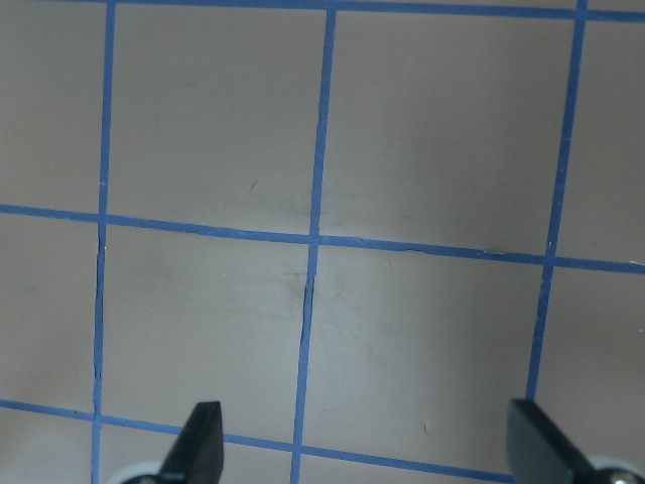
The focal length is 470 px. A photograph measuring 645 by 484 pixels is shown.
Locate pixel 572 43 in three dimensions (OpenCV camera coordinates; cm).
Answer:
(23.7, -19.0, 44.7)

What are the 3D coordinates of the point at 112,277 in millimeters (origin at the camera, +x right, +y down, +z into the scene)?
(-244, 42, 531)

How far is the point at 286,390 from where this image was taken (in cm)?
51.8

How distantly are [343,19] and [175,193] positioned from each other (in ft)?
0.831

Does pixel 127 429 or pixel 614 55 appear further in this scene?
pixel 127 429

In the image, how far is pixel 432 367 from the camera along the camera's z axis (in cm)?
49.6

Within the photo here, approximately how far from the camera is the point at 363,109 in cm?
47.7

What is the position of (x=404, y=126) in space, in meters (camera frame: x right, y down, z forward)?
(0.079, -0.117, 0.474)

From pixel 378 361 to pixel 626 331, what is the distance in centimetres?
25.2

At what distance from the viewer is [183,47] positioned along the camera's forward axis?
1.622 ft

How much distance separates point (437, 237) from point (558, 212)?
0.120 metres

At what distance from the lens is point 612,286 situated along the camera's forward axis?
0.465m

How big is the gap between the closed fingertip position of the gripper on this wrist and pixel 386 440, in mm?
388

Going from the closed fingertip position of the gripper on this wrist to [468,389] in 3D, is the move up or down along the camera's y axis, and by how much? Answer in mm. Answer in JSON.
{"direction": "down", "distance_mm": 99}

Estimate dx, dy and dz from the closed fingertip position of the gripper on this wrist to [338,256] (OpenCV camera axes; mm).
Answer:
(0, -42, 336)

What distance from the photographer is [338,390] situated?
0.511 m

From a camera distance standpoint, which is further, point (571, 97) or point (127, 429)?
point (127, 429)

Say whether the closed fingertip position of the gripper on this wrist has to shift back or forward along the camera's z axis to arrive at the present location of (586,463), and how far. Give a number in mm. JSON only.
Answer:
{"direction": "back", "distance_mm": 48}

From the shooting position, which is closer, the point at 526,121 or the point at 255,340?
the point at 526,121

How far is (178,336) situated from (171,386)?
6.1 centimetres

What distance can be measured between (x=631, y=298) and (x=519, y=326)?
0.111 metres

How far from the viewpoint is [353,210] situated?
0.489 metres

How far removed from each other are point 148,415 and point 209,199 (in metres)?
0.264

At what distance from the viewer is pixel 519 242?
472 millimetres

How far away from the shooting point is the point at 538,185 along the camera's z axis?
0.464 m
